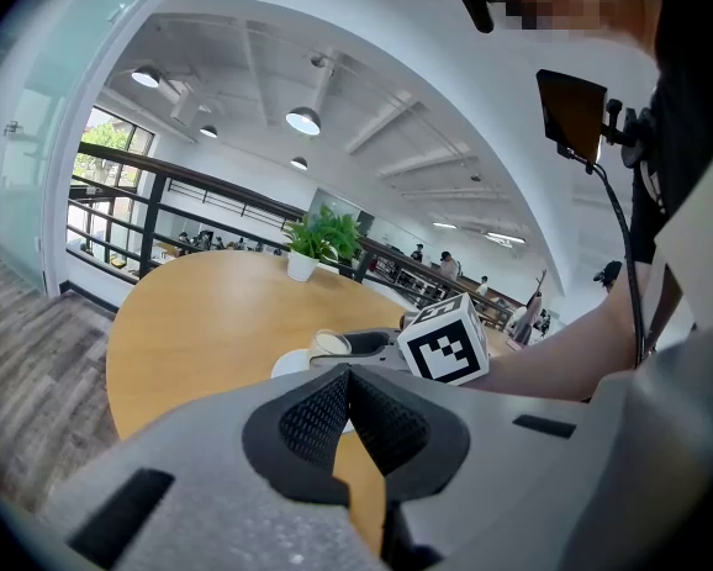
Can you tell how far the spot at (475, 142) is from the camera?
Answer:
1.188 metres
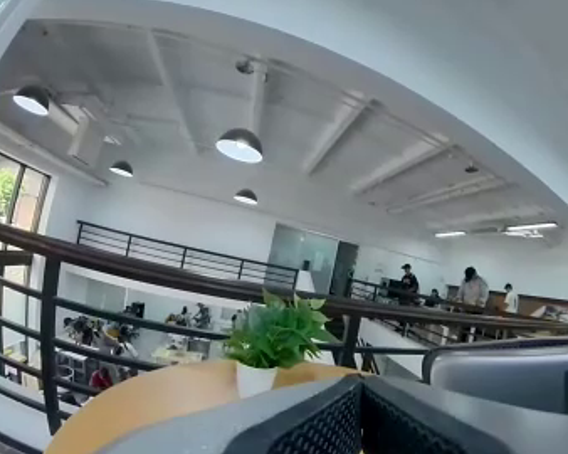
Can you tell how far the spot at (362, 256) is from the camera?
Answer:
6.074 metres
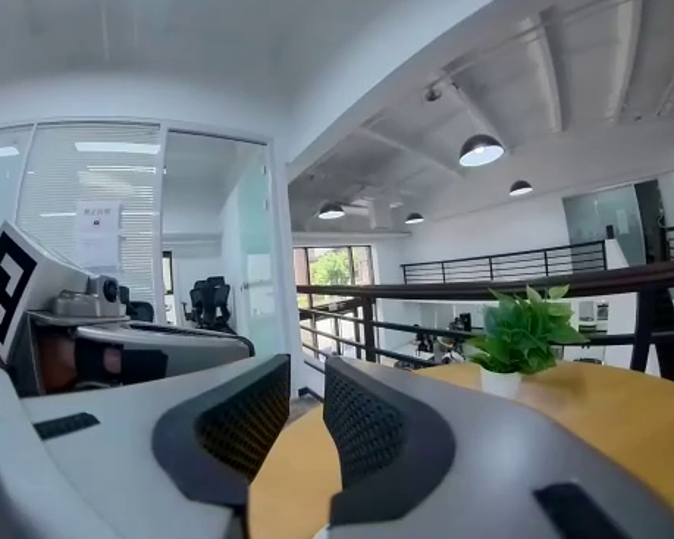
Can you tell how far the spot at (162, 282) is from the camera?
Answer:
1.269 metres
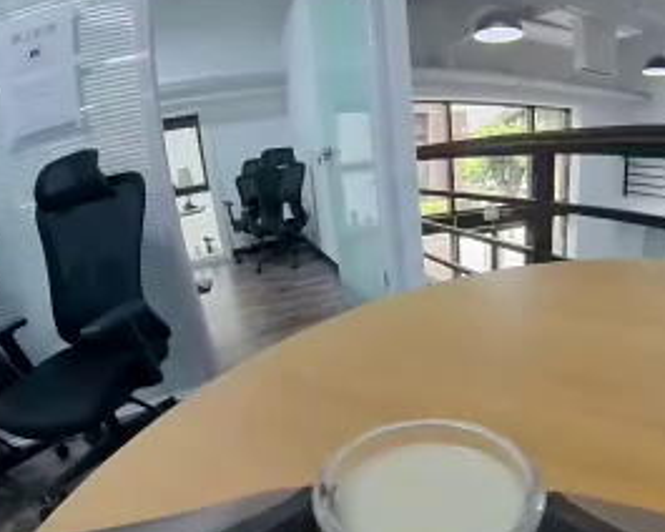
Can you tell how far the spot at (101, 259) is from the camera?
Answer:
1.289 metres
